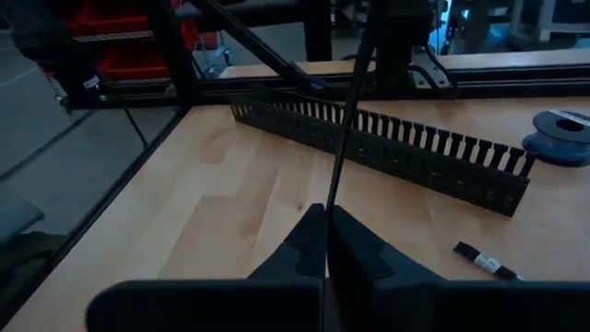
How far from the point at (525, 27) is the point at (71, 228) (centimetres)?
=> Looks like 221.2 cm.
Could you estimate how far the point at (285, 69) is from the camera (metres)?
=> Close to 0.497 m.
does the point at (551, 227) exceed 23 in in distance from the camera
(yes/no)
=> no
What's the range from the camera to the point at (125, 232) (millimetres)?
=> The point at (125, 232) sits about 340 mm away.
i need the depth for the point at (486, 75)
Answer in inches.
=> Somewhere near 19.0 in.
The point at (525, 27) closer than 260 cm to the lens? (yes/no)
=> yes
